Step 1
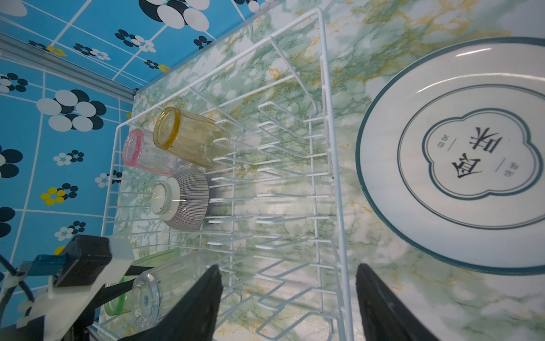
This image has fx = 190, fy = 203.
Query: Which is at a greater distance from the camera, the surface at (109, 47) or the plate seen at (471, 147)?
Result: surface at (109, 47)
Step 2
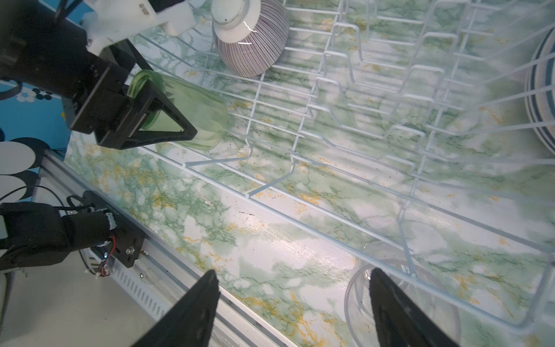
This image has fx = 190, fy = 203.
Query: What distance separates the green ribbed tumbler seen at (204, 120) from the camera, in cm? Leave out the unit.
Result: 25.8
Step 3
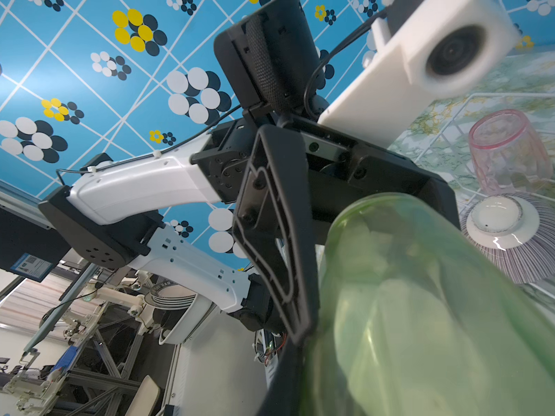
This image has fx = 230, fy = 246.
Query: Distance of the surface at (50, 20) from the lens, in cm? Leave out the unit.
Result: 53.4
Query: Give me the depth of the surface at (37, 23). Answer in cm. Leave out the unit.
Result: 53.5
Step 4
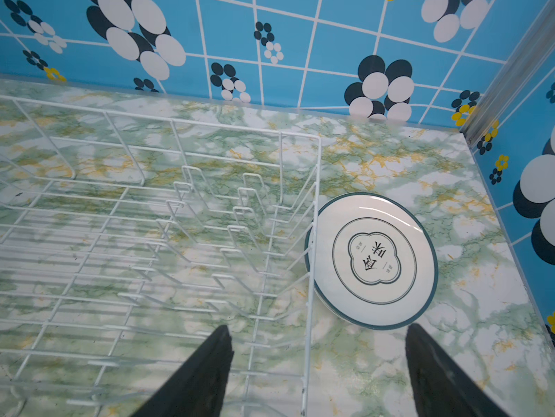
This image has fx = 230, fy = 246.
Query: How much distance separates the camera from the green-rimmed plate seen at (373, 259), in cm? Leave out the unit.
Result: 30.7
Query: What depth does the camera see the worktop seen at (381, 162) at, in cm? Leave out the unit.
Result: 42.9
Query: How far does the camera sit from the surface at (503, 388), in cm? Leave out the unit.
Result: 24.1
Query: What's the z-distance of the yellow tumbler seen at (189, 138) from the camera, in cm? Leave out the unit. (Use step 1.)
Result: 28.8
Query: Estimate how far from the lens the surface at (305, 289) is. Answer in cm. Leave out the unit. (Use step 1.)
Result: 25.5
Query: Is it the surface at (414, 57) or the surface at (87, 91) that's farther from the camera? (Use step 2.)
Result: surface at (414, 57)
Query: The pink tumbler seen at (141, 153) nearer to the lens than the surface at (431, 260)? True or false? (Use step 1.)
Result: false
